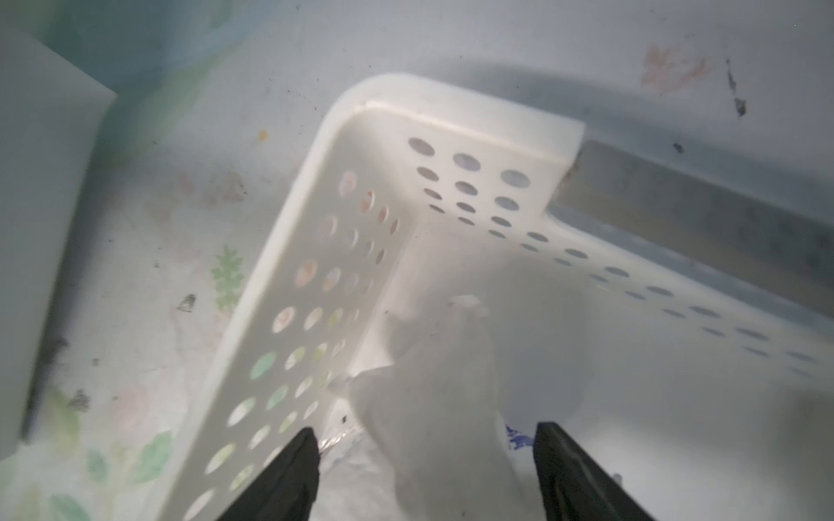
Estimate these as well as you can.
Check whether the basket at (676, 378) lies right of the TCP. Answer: yes
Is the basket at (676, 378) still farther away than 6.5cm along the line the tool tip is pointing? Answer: no
